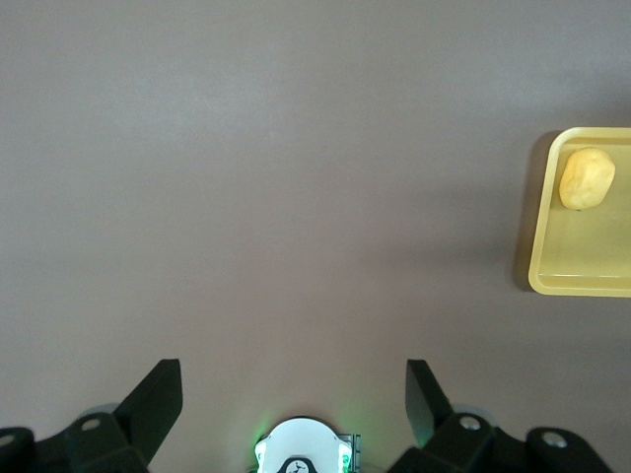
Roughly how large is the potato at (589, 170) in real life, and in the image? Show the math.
Real span ~ 9.1 cm
Edges: (574, 209), (598, 148)
Span in the image = sqrt((598 - 574)**2 + (209 - 148)**2) = 66 px
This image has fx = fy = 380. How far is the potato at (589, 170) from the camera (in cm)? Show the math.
Depth = focal length * real span / span in the image = 380 * 9.1 / 66 = 52.4 cm
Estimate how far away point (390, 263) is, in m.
0.64
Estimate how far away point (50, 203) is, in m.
0.65
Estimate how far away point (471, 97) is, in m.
0.56
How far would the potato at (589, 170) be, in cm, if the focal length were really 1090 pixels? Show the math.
Depth = focal length * real span / span in the image = 1090 * 9.1 / 66 = 150.3 cm
